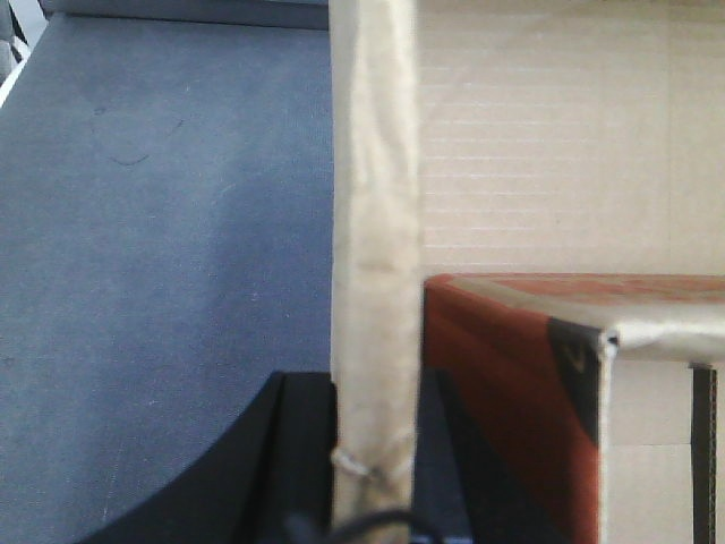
1. Looking at this photo, what's the depth of the carton at (499, 387)?
roughly 5.6 inches
2. Looking at this photo, what's the depth of the point at (484, 161)?
roughly 10.6 inches
3. Looking at this photo, what's the depth of the point at (17, 504)?
roughly 17.5 inches
4. Looking at this photo, what's the depth of the point at (301, 48)?
roughly 30.6 inches
